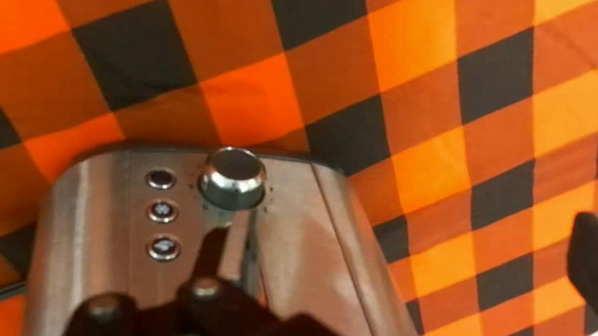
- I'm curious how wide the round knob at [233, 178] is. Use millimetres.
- ~26 millimetres
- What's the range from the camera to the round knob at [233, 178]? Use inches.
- ~8.6 inches
